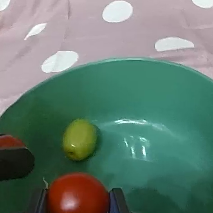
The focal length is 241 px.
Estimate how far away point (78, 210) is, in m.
0.108
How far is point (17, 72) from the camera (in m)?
0.429
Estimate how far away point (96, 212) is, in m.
0.109
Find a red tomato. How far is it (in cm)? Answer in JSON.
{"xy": [78, 201], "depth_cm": 10.8}
